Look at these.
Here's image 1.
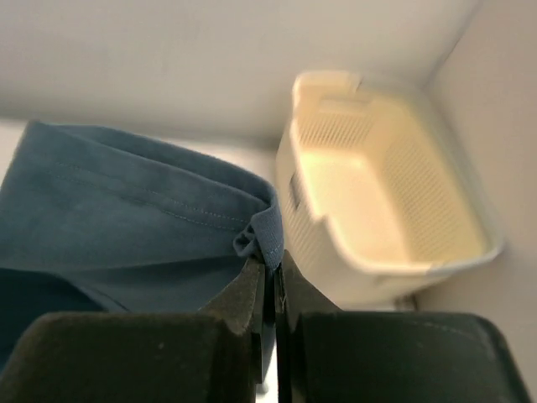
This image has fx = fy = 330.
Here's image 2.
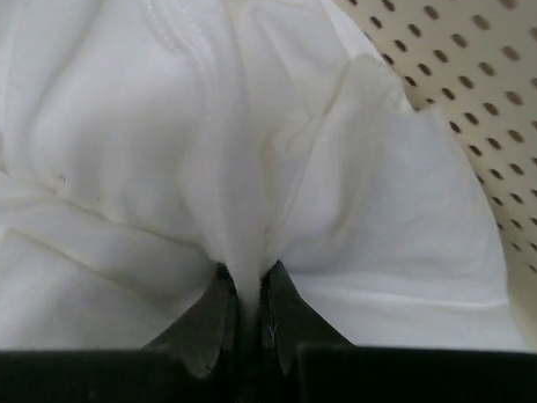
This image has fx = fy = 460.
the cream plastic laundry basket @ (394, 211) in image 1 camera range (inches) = 27.3
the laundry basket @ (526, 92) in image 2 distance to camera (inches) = 4.8
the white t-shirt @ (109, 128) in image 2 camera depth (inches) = 5.4
